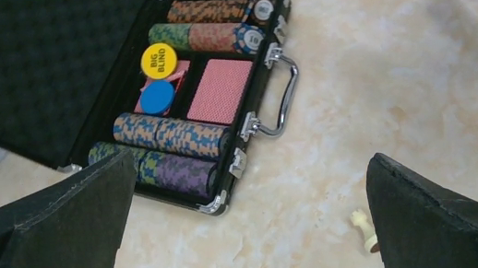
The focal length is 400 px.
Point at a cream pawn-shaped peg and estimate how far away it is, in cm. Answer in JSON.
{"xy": [361, 222], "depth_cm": 37.3}
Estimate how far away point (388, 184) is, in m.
0.12
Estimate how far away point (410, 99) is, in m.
0.42
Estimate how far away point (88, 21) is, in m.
0.54
